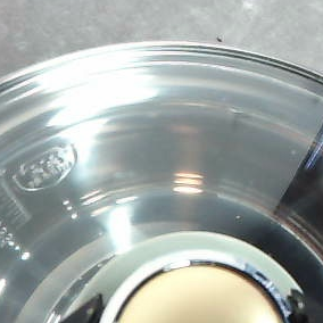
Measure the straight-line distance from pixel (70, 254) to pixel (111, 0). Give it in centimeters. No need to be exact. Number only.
25
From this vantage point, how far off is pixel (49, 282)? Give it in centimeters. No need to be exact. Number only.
19
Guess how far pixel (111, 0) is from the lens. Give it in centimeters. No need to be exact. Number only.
40
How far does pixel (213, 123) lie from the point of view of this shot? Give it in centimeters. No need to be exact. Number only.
19
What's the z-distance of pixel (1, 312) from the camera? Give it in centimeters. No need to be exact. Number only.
19
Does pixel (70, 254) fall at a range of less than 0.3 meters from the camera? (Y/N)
Y.
